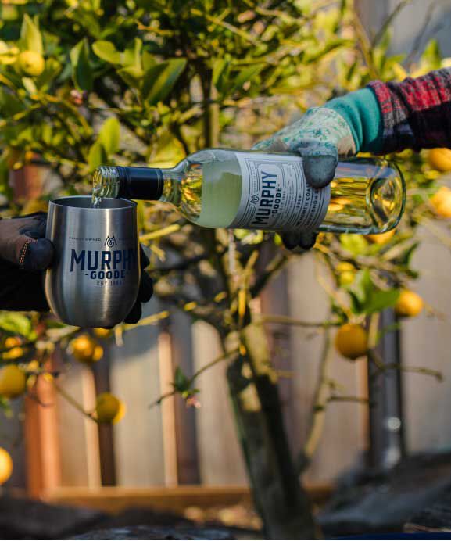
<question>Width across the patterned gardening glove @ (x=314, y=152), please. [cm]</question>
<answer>The patterned gardening glove @ (x=314, y=152): about 9.3 centimeters.</answer>
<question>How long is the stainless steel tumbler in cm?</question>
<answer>I'd say 11.0 centimeters.</answer>
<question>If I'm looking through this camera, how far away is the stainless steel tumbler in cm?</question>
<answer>It's about 93.0 centimeters away.</answer>
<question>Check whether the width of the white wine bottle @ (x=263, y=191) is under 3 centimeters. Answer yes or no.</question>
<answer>No</answer>
